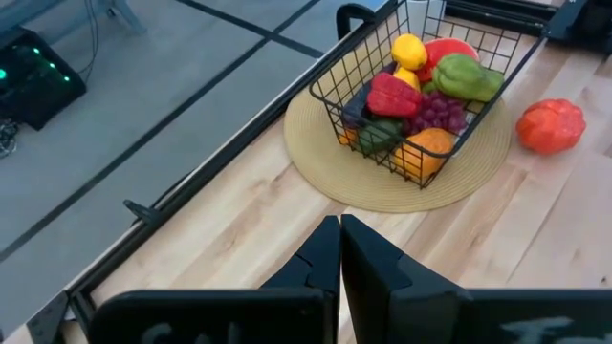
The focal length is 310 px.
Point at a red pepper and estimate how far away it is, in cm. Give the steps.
Location: (394, 98)
Edge pixels: (371, 90), (418, 104)
Span in pixels = sqrt((418 - 371)**2 + (104 - 90)**2) = 49 px
Physical span ~ 7.1 cm
Depth = focal length * physical span / span in pixels = 310 * 7.1 / 49 = 44.9 cm
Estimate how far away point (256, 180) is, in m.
0.53
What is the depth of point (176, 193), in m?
0.53
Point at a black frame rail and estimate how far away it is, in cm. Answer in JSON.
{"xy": [519, 15], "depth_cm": 59.0}
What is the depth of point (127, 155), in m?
1.89
